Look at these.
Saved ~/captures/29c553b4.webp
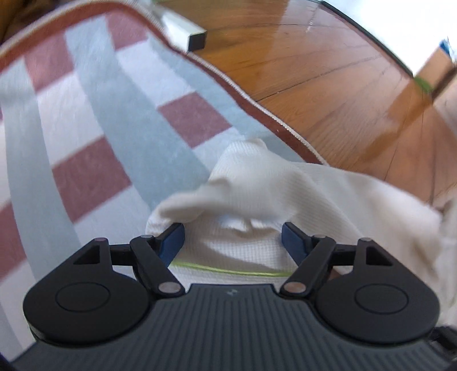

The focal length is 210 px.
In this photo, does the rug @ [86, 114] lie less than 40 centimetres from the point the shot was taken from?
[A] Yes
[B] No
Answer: A
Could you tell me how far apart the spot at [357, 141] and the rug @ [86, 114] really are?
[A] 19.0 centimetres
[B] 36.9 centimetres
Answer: B
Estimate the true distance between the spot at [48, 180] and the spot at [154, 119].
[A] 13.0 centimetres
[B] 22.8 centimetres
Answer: A
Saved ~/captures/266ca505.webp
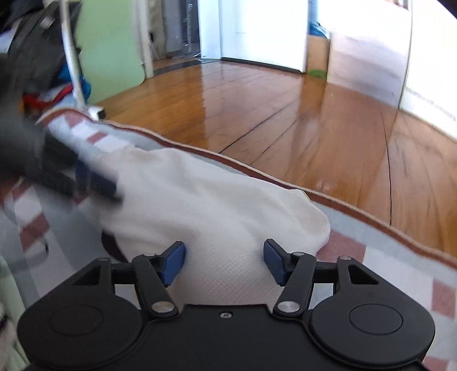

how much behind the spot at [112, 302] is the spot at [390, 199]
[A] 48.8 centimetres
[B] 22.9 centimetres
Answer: B
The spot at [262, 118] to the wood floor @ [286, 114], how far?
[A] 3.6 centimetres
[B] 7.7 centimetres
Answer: B
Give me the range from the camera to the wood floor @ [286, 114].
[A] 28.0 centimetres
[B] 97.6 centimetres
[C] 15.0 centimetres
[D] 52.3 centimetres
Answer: D
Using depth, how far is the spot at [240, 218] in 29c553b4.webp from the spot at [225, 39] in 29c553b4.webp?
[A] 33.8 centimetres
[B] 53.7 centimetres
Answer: A
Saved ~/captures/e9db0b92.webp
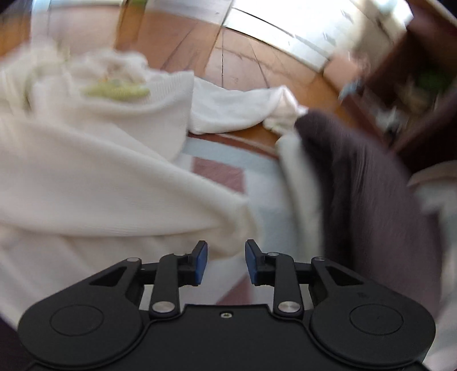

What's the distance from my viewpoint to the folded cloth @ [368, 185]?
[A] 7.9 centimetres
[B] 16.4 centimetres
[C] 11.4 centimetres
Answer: B
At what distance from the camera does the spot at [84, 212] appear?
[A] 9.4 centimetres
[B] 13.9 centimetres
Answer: B
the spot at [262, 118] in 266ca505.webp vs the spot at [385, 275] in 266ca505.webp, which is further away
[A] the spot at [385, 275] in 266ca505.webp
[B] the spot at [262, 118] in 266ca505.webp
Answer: B
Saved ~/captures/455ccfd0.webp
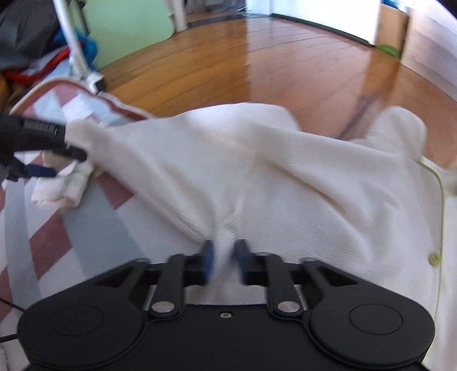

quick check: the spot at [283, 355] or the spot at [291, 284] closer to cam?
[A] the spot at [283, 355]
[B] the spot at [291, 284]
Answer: A
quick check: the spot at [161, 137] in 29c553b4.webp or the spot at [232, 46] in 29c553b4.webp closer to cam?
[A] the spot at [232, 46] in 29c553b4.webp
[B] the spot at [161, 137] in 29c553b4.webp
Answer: B
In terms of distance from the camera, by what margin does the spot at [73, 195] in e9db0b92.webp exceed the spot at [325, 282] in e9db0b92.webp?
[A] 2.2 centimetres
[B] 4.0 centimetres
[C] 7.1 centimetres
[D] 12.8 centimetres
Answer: C
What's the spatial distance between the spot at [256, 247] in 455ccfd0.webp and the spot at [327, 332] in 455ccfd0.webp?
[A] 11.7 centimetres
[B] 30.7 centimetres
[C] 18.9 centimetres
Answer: A
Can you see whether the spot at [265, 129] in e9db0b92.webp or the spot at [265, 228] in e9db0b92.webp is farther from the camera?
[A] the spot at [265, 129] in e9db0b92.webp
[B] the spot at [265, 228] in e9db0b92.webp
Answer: A
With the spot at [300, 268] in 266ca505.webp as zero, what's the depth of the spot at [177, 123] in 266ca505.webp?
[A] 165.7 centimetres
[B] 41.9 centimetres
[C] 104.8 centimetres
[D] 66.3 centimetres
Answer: B
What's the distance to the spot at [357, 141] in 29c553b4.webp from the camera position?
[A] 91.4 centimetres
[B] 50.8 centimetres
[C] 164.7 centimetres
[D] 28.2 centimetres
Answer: D
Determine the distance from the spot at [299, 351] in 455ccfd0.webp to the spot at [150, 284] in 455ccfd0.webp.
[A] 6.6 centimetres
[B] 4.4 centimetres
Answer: A
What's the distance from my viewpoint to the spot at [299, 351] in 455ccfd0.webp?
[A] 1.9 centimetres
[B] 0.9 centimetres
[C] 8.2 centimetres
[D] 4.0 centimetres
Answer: D
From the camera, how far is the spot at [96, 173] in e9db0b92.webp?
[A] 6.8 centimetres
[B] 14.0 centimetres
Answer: B
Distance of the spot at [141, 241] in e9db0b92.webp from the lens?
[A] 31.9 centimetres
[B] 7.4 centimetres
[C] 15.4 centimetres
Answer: C
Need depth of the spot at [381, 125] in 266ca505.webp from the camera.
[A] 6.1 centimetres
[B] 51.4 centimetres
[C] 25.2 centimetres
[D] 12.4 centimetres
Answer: B
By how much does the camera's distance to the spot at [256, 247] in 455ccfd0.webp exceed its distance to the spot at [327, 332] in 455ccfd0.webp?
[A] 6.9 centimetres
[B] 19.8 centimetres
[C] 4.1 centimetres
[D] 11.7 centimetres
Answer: D
